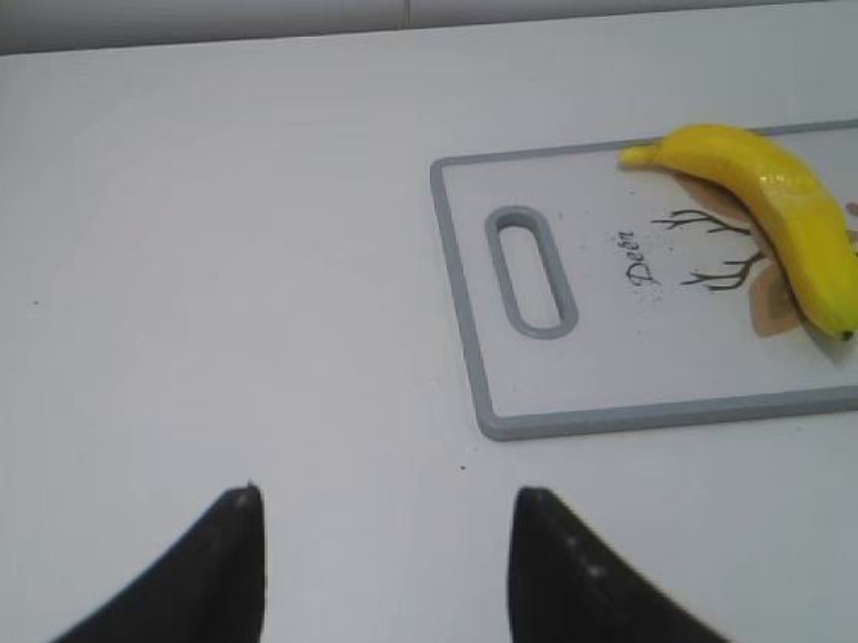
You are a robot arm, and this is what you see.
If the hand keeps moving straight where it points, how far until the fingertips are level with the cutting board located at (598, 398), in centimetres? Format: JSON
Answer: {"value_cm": 26}
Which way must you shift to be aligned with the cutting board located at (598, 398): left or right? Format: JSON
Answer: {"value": "right"}
